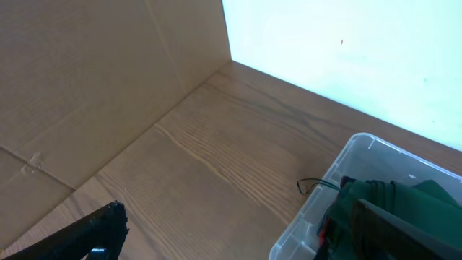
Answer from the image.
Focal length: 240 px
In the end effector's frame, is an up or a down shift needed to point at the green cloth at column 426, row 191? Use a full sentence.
In gripper coordinates, pointing straight at the green cloth at column 426, row 191 requires the gripper to move down.
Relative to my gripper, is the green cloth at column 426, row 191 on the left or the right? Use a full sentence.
To grasp the green cloth at column 426, row 191, the jaws have to slide right.
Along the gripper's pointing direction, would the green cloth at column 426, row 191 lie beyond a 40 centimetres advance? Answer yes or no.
no
